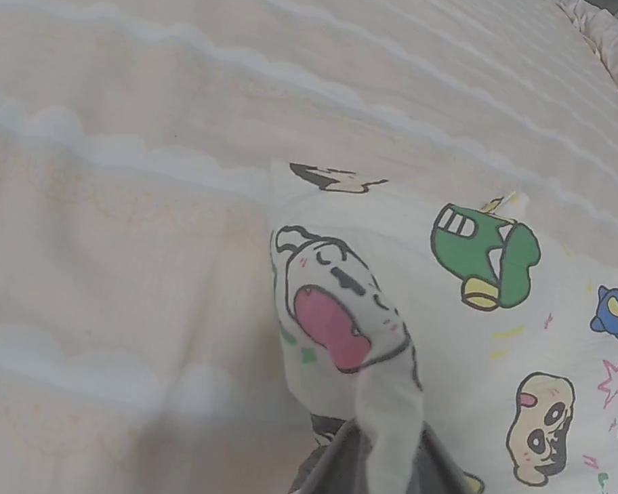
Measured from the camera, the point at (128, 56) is 14.9 cm away.
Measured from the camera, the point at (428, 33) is 26.2 cm away.
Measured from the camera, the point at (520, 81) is 29.2 cm away.
